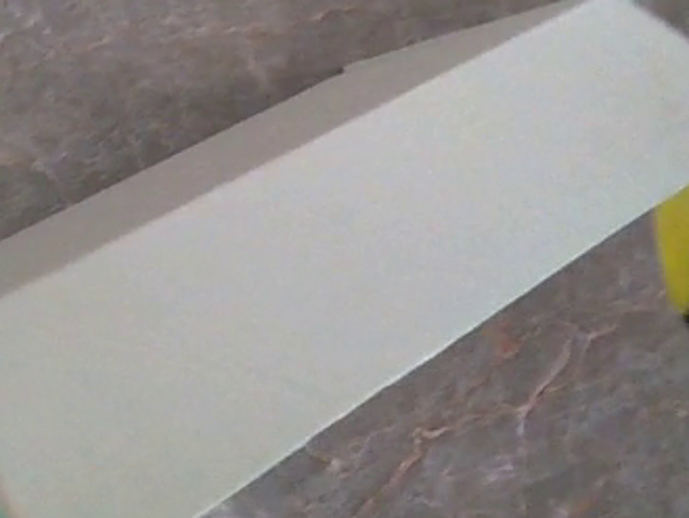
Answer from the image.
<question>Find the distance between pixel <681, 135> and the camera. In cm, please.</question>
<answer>15.2 cm</answer>
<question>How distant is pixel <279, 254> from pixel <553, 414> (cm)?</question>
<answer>22.4 cm</answer>
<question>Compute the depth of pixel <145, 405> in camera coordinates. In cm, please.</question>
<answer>10.8 cm</answer>
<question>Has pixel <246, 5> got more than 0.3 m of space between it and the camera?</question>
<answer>no</answer>
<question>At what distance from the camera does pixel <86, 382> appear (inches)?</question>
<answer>4.3 in</answer>
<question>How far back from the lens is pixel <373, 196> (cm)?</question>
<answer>13.3 cm</answer>
